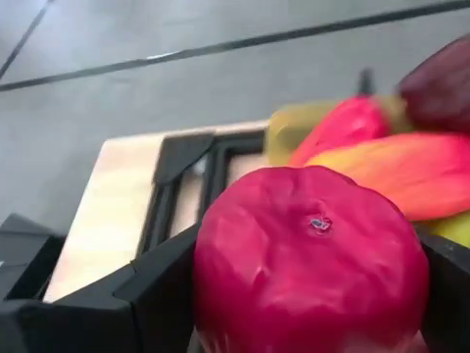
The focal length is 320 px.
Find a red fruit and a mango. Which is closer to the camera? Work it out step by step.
Red fruit: pixel (312, 266), depth ≈ 7.4 cm
Mango: pixel (432, 171), depth ≈ 18.8 cm
Compare the depths: 7.4 < 18.8
Closer to the camera: red fruit
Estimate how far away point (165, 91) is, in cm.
182.4
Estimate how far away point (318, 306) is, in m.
0.067
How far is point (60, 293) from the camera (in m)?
0.308
